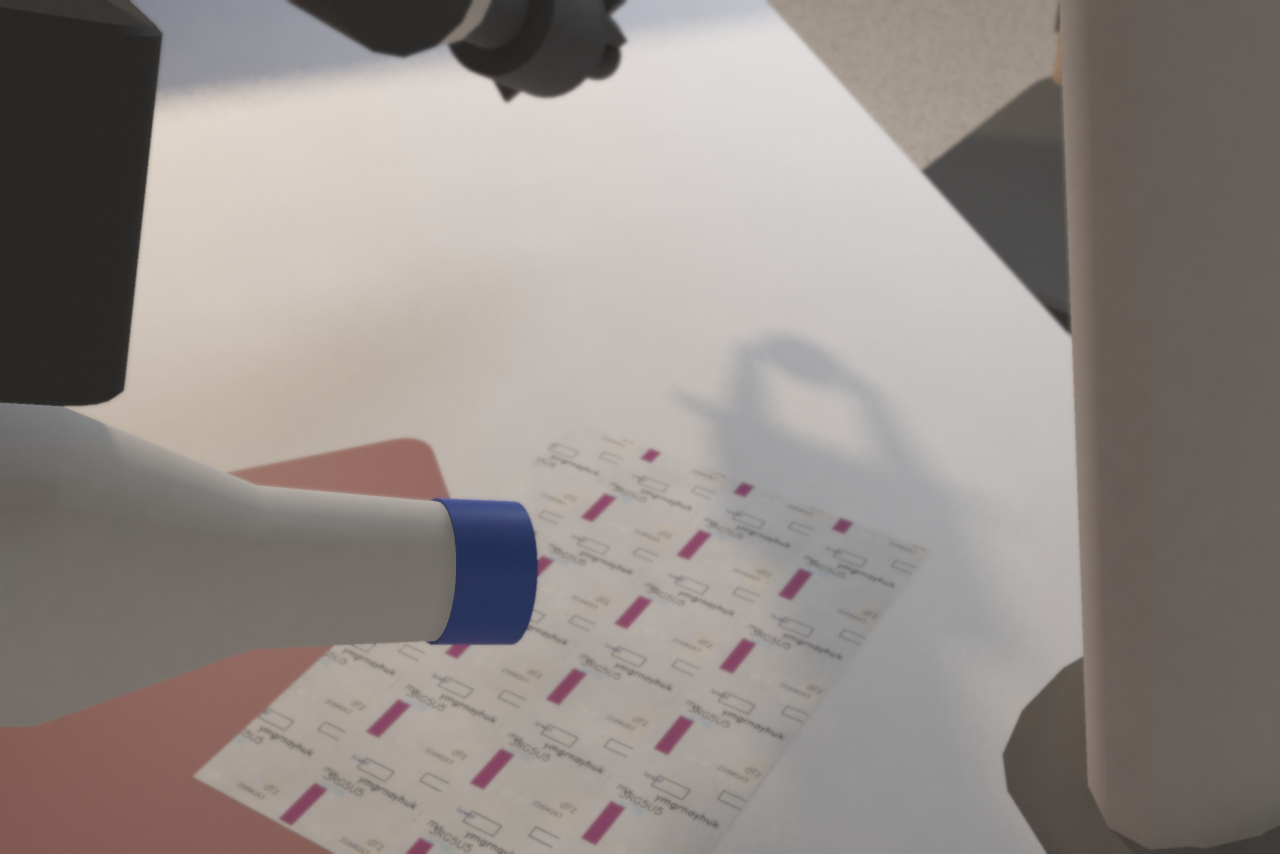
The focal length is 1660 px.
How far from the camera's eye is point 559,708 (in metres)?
0.741

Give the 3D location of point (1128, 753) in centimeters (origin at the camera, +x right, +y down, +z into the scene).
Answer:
(12.6, 8.4, 42.6)

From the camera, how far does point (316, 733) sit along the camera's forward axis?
0.732m

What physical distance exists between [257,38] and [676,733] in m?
0.823

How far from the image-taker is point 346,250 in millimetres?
1066

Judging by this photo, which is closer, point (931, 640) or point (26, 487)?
point (26, 487)

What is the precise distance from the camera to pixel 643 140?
1181mm

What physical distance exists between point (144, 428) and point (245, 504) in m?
0.637

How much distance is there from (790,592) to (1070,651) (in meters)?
0.133

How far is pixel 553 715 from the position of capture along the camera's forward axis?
737 mm

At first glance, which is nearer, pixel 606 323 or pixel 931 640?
pixel 931 640

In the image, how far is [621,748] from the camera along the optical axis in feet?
2.366

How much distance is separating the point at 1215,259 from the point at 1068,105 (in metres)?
0.041

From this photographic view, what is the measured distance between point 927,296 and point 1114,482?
65.0 cm

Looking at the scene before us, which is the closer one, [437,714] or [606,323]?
[437,714]

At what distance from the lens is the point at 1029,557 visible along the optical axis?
2.679ft

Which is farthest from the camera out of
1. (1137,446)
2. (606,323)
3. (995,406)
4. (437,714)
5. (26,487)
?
(606,323)

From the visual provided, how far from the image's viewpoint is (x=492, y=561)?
1.081 feet

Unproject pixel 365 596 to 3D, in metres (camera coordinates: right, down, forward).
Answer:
(-0.053, 0.033, 0.319)

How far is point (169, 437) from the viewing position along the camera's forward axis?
2.983ft

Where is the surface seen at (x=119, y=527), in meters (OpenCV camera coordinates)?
(-0.091, 0.018, 0.290)

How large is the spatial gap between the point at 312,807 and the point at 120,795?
3.29 inches

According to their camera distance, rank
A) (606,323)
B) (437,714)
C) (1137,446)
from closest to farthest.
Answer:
(1137,446)
(437,714)
(606,323)
